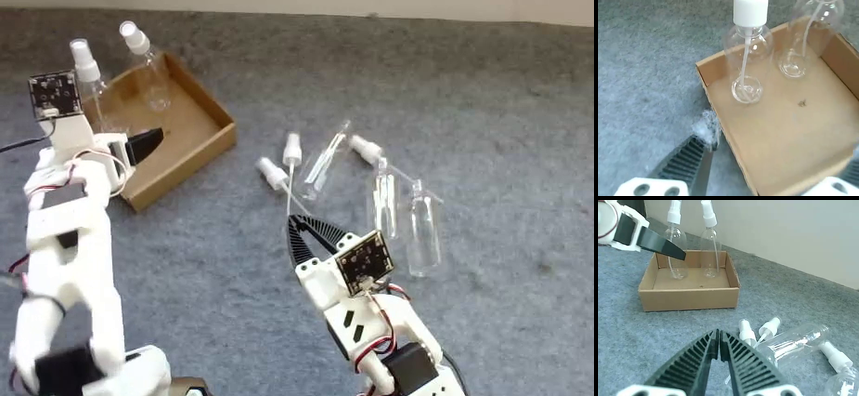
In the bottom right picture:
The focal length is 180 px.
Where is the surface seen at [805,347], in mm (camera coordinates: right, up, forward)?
(104, -71, 267)

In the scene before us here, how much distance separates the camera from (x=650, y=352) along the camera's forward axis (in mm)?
240

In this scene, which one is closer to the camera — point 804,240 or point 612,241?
point 612,241

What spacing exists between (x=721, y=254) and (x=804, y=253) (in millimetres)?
197

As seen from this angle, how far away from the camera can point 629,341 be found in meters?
0.25

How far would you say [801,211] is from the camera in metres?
0.40

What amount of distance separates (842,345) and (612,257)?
1.661 feet

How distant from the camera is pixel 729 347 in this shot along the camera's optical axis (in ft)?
0.35

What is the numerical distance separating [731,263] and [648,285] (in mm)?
162

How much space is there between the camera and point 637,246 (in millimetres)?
220

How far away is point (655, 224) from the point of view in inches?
25.33

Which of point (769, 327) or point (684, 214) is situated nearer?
point (769, 327)

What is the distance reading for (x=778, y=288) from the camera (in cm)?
38.8

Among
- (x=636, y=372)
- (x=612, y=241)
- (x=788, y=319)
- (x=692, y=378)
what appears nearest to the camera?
(x=692, y=378)

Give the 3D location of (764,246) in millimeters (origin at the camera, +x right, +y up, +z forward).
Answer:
(81, 138, 484)

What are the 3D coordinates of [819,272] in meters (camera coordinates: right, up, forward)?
(0.204, 0.061, 0.436)

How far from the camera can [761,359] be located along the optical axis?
0.10 metres

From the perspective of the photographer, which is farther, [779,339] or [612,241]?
[779,339]

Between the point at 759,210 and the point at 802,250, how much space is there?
0.14m

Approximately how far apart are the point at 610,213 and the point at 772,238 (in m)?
0.36

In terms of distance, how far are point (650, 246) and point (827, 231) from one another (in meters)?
0.35

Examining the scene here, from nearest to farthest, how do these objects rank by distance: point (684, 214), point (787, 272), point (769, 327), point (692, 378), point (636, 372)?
point (692, 378) → point (636, 372) → point (769, 327) → point (787, 272) → point (684, 214)

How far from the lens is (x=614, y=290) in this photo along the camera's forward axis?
337 mm
